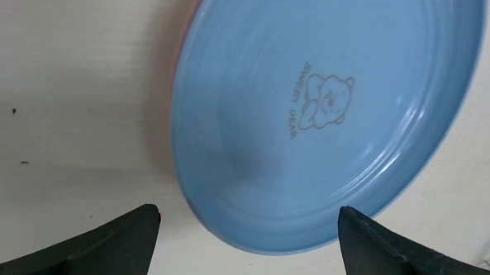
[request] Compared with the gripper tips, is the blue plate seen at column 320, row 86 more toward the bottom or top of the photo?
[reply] top
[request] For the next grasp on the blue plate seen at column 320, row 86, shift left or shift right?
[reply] right
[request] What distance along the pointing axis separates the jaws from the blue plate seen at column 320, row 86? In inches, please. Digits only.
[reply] 3.1
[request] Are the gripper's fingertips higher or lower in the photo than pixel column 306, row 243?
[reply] higher
